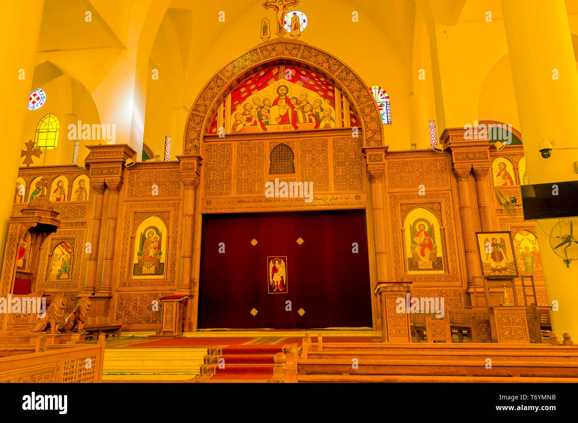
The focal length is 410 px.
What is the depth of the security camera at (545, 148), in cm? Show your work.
Endpoints: (545, 139), (545, 158)
Physical span ≈ 31.1 cm
Span in the image = 158 - 139 = 19 px
Distance = focal length * physical span / span in the image = 410 * 31.1 / 19 = 671.1 cm
